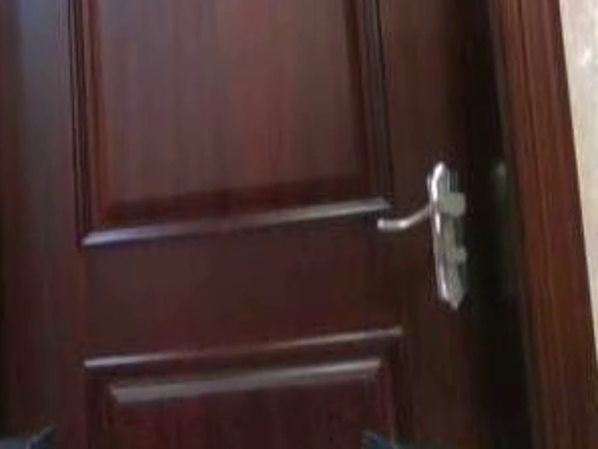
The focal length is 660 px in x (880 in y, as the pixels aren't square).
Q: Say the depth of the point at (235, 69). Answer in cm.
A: Around 99 centimeters
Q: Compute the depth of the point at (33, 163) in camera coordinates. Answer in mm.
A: Around 946 millimeters
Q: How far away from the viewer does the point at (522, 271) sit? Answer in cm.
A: Around 90 centimeters
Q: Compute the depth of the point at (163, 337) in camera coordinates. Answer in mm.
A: Around 946 millimeters
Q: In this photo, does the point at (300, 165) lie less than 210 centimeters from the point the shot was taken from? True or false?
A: True
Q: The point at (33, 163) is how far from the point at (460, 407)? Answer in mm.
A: Around 683 millimeters
